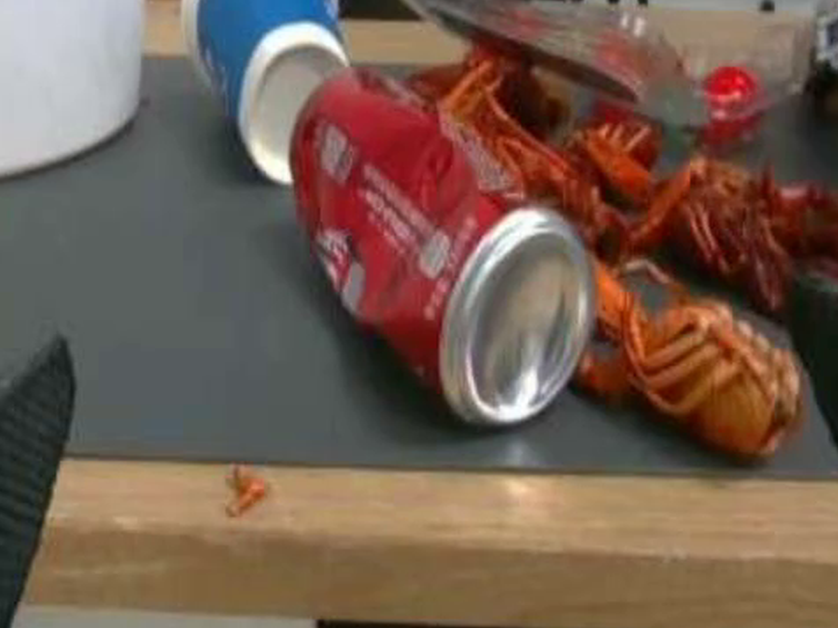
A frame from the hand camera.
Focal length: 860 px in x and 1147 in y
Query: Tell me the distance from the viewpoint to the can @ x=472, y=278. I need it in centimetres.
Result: That's 25 cm.
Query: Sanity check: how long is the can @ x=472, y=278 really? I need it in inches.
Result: 5 in or so.
